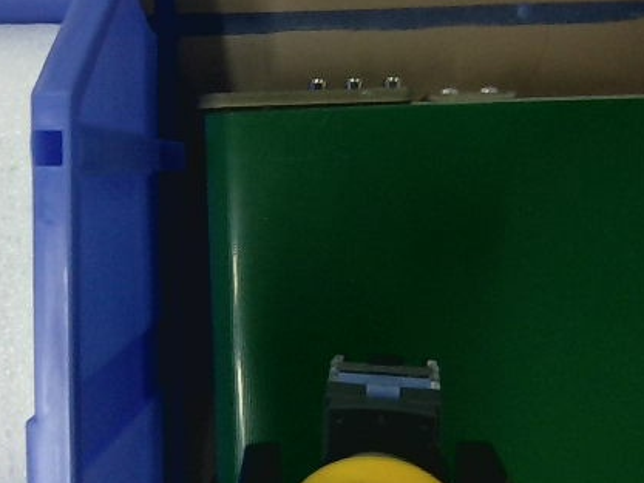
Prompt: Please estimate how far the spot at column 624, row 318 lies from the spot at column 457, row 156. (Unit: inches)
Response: 3.4

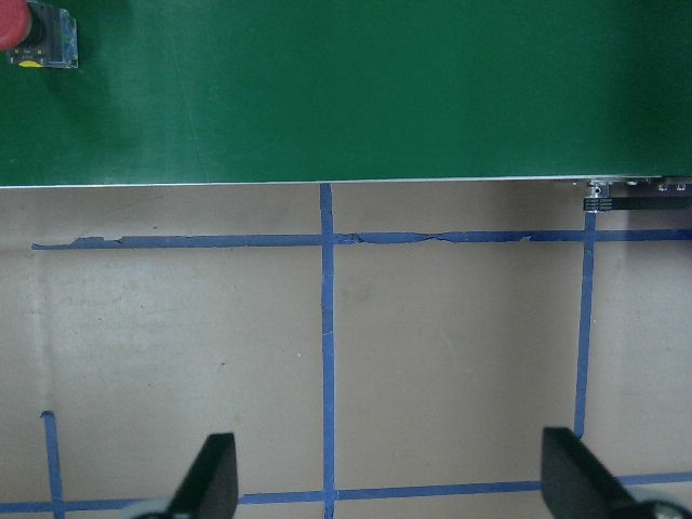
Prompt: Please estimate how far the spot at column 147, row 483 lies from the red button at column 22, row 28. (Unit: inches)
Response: 14.8

